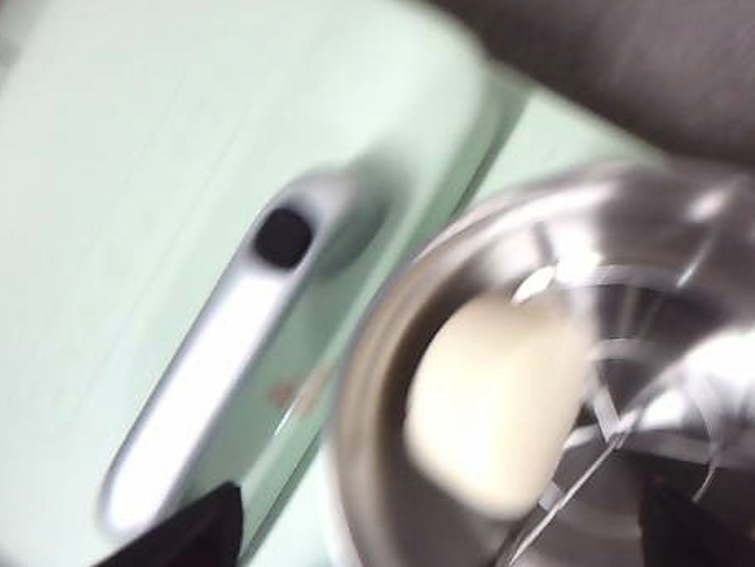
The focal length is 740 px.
1. Is the fingertip distance to the smooth cream bun shorter than 6 cm? (yes/no)
No
